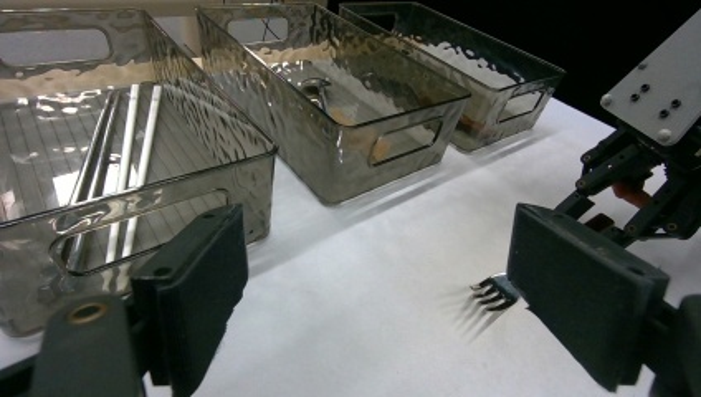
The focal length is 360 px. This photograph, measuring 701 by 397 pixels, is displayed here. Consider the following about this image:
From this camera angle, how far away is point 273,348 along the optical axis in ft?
0.66

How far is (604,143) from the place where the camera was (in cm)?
28.5

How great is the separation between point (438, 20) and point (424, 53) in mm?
189

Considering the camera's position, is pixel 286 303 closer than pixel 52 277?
No

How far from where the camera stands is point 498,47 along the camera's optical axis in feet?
1.56

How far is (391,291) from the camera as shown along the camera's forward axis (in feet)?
0.80

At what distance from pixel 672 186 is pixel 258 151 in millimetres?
278

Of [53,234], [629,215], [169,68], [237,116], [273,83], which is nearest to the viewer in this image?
[53,234]

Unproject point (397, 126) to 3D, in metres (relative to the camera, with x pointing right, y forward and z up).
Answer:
(0.036, 0.276, 0.055)

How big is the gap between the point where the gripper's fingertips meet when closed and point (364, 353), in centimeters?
12.7

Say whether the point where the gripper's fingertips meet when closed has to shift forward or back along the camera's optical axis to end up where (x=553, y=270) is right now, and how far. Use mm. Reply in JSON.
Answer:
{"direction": "back", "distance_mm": 31}

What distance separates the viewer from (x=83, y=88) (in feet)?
1.16

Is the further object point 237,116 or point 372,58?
point 372,58

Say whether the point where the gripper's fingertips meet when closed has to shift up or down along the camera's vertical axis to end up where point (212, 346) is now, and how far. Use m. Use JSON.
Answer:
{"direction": "down", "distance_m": 0.024}

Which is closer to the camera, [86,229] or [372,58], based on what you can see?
[86,229]

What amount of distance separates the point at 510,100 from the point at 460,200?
13.9 cm

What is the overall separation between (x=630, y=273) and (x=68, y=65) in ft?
1.45

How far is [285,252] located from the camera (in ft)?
0.83

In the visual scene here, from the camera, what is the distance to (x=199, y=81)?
0.28 meters

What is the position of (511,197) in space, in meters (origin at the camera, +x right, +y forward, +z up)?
(0.156, 0.347, 0.001)

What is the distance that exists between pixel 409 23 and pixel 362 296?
19.09 inches

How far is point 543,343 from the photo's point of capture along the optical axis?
234 mm

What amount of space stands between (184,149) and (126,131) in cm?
5.6

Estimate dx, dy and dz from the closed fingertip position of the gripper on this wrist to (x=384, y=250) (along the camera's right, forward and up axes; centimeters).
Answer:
(1.6, 15.7, -3.2)

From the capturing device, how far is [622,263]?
0.223 ft

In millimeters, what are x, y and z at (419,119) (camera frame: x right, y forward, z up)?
(55, 289, 63)

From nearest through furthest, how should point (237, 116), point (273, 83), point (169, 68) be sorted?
point (237, 116)
point (273, 83)
point (169, 68)
